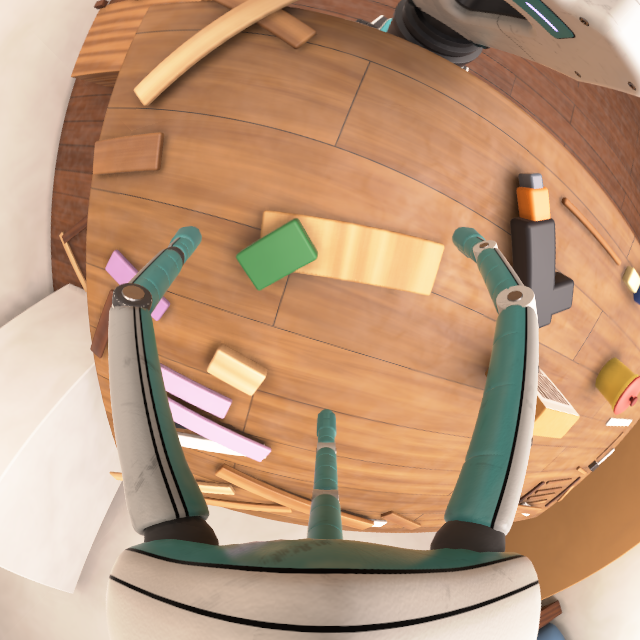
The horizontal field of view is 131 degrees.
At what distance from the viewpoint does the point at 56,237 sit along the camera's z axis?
3.312 ft

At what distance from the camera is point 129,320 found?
0.07 meters

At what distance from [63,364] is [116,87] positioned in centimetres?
101.1

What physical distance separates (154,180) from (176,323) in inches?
8.07

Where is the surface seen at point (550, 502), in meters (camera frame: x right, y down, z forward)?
(1.037, 0.821, 0.757)

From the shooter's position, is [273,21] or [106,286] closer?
[273,21]

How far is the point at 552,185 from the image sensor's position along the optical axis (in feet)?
0.86

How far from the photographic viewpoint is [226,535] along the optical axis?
1.28 metres

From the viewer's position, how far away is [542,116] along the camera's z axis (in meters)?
0.72

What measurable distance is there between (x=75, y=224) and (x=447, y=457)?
69.31 inches

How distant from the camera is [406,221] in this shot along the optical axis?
30.5 centimetres

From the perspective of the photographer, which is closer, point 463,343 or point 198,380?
point 463,343

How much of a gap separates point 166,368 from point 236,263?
0.22m

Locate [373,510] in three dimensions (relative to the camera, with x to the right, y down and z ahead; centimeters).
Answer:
(14.6, 52.0, 63.2)

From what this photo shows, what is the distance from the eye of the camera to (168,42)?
190 mm

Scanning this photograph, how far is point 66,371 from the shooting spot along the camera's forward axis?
73.0 centimetres

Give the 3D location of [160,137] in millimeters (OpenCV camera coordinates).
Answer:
(-192, -219, 248)

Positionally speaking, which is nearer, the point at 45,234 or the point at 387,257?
the point at 387,257

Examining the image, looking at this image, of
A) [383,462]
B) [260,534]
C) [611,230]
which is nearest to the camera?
[611,230]

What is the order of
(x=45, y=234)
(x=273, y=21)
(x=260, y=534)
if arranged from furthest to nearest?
(x=260, y=534) > (x=45, y=234) > (x=273, y=21)

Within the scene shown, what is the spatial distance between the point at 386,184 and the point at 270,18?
0.836 feet

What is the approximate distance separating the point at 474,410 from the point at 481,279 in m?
0.26

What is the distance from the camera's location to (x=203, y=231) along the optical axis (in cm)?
31.4
